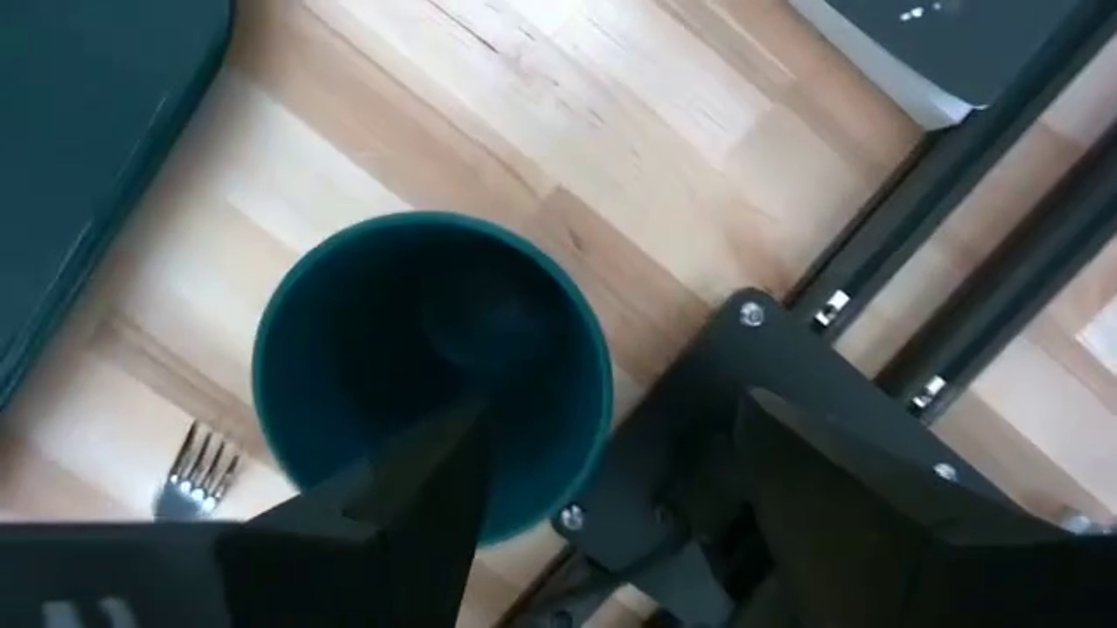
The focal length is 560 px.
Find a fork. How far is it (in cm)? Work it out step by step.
Position in the image: (203, 470)
Edge pixels: (172, 468), (223, 494)
Size in the image = √((223 − 172)² + (494 − 468)²) = 57 px
Actual size ≈ 2.5 cm
Depth = focal length × actual size / size in the image = 560 × 2.5 / 57 = 24.6 cm
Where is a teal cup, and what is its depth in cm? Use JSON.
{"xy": [428, 314], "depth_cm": 22.9}
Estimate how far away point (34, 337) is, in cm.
22.0
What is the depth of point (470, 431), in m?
0.08
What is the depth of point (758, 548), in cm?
15.9
